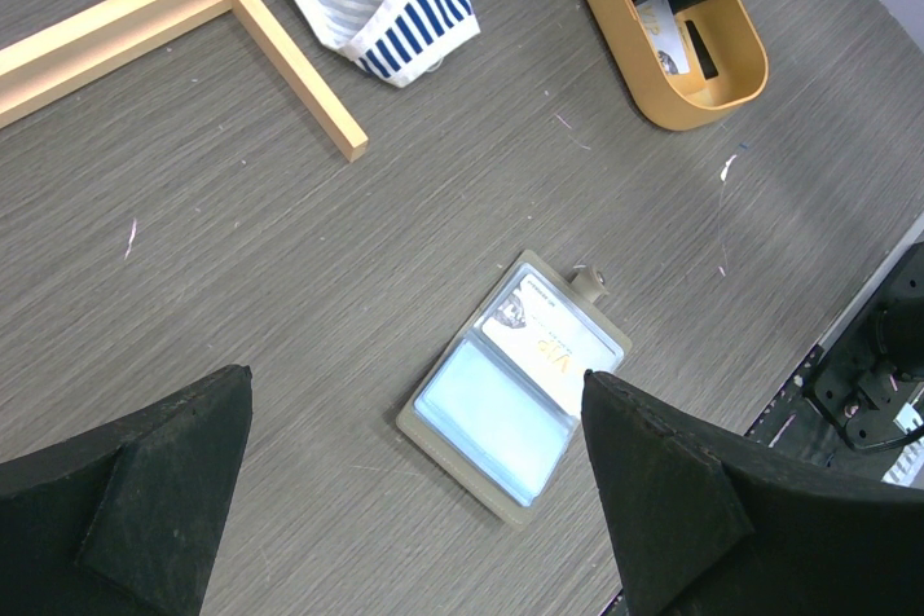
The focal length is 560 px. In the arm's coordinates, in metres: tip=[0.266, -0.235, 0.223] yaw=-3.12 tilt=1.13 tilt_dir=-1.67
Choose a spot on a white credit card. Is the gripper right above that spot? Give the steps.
White credit card: at (532, 328)
Spot straight below the gripper: (341, 415)
Gap right in the image ≈ 0.124 m
Gap up in the image ≈ 0.058 m
Image right, in the arm's axes = (cos(yaw), sin(yaw)) = (cos(-3.12), sin(-3.12)) = (-1.000, -0.022)
Image up, in the arm's axes = (-sin(yaw), cos(yaw)) = (0.022, -1.000)
Move = gap right × image right + gap up × image up = 0.124 × (-1.000, -0.022) + 0.058 × (0.022, -1.000) = (-0.123, -0.061) m
New position = tip + move = (0.266, -0.235) + (-0.123, -0.061) = (0.143, -0.296) m
Distance to move = √((-0.123)² + (-0.061)²) = 0.137 m
Lined up (within 0.02 m)? 0.137 ≥ 0.02, so no
